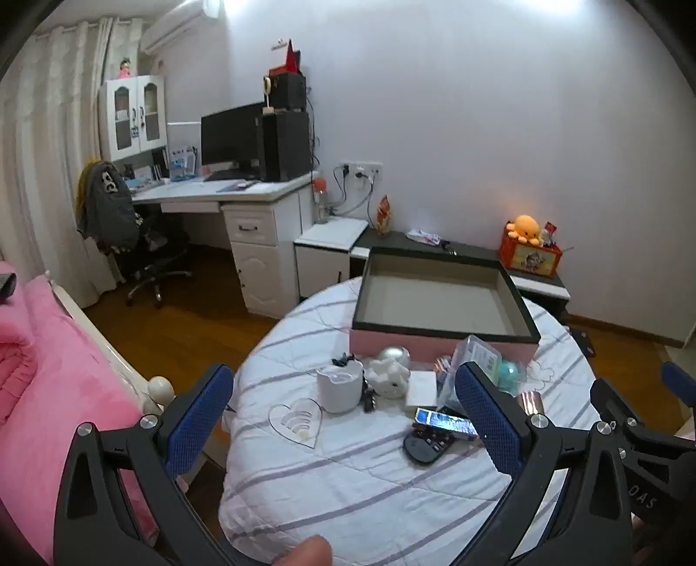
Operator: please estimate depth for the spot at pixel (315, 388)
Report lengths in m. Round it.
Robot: 0.32 metres.
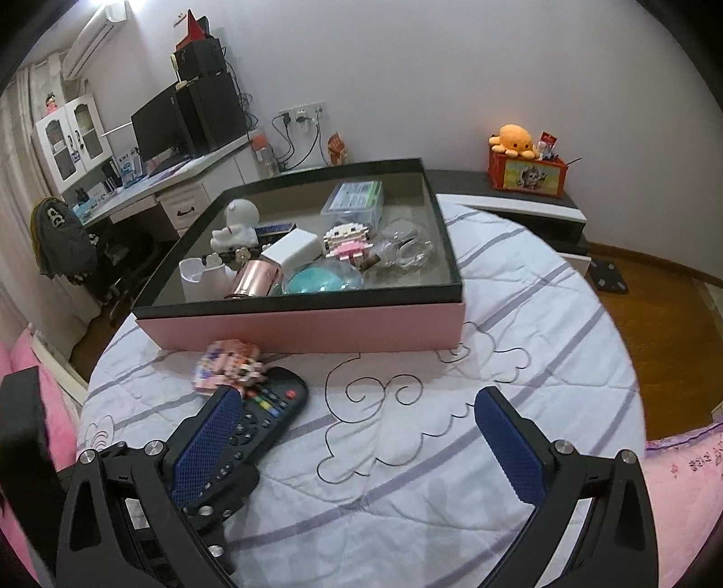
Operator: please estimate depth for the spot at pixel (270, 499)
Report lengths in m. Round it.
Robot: 0.14 metres.
